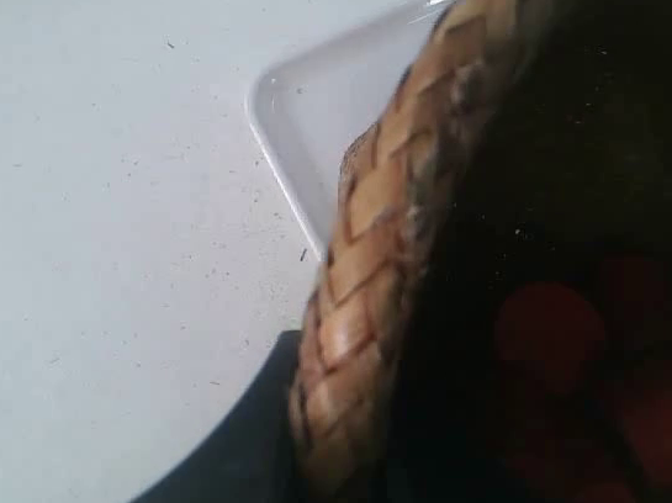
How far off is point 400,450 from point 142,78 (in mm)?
334

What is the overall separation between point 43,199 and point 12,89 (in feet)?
0.22

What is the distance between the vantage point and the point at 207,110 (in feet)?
1.19

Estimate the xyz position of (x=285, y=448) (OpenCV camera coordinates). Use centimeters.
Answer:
(-0.6, 2.5, 7.8)

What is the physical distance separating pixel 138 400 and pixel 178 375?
0.080 feet

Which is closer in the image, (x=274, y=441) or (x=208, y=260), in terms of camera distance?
(x=274, y=441)

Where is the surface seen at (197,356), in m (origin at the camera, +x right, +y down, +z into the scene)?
(-0.079, 0.060, 0.350)

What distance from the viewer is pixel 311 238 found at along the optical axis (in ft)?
1.20

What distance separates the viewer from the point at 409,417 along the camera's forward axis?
0.09m

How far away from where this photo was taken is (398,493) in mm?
68

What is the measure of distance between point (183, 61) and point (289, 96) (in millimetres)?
68

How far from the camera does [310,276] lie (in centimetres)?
36.5

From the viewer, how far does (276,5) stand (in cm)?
37.7

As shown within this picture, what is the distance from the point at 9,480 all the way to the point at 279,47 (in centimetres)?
28.8

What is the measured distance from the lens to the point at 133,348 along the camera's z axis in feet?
1.14

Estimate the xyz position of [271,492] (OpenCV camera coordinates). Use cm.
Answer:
(-0.7, 2.6, 6.8)

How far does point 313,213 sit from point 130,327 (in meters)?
0.12

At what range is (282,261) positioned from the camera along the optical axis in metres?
0.36

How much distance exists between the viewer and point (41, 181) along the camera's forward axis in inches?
13.60

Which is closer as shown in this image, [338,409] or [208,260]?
[338,409]
